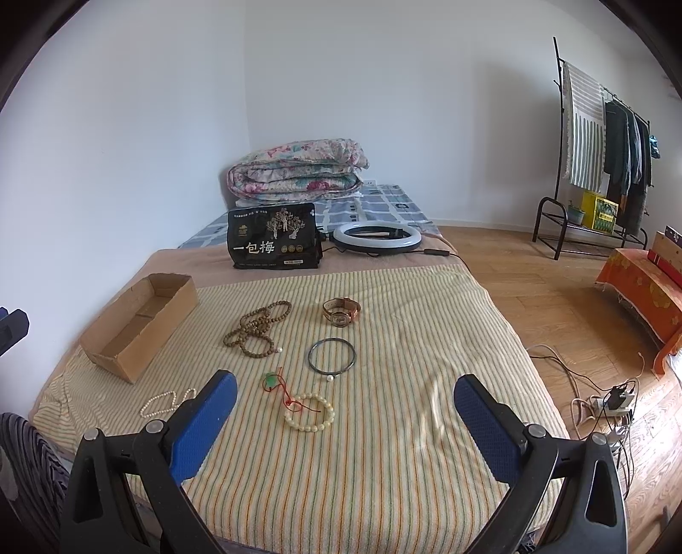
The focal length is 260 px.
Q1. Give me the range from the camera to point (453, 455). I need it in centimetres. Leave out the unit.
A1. 23

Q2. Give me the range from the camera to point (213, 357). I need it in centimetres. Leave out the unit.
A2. 38

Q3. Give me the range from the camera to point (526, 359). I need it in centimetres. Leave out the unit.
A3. 35

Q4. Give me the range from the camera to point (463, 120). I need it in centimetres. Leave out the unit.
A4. 139

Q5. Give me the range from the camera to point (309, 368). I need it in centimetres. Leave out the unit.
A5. 36

